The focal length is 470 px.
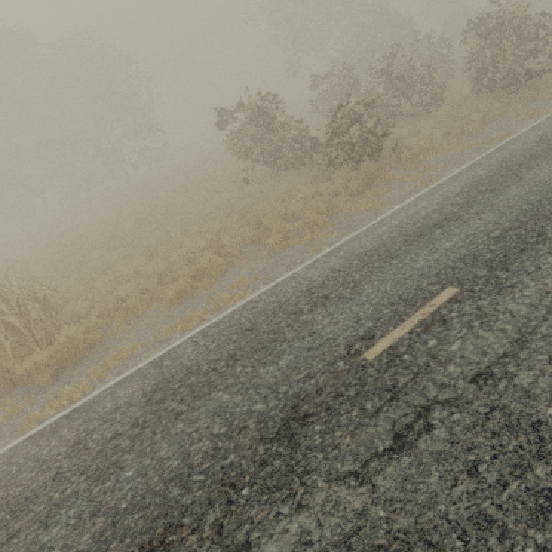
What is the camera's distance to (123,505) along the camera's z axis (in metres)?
4.94

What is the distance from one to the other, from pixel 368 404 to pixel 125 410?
356 cm

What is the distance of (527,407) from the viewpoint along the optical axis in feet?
14.3

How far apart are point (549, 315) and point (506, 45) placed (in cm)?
1610

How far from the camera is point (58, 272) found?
54.9 ft

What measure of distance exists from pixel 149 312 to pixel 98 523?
614 cm

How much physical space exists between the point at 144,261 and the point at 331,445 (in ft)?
33.7

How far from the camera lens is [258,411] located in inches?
219

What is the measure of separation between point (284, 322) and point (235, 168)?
20332 millimetres

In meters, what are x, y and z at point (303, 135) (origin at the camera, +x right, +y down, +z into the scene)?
(1.05, -5.46, 18.26)

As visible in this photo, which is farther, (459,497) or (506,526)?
(459,497)

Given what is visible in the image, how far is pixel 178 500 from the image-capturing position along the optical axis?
472cm

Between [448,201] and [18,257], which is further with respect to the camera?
[18,257]

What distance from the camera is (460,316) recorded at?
592 centimetres

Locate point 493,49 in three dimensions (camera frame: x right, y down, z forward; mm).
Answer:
(8216, -8590, 17804)

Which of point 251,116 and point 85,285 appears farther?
point 251,116

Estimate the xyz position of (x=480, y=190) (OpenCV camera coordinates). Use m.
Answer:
(4.19, -1.77, 9.78)

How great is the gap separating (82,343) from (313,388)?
237 inches

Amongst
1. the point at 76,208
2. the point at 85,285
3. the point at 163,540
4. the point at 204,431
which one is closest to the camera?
the point at 163,540

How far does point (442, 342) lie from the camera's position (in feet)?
18.3

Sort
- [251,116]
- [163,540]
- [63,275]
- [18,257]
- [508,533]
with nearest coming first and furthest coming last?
[508,533]
[163,540]
[63,275]
[251,116]
[18,257]

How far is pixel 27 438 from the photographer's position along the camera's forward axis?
7.08m
